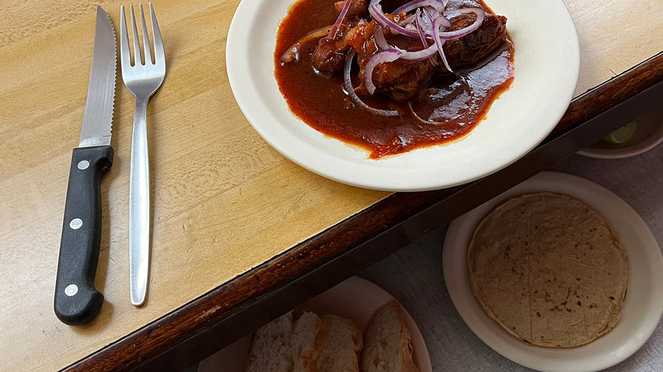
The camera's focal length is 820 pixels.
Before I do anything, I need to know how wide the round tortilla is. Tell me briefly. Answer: I'd put it at 12.9 cm.
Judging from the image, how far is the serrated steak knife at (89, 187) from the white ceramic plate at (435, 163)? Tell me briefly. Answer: Looks like 20.8 cm.
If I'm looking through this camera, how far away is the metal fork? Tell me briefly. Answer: 54.0 cm or so.
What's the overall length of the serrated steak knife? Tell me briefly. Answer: 18.7 cm, roughly.
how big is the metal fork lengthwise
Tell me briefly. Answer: 18.7 cm or so.
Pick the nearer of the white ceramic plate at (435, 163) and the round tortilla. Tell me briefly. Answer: The white ceramic plate is the nearer one.
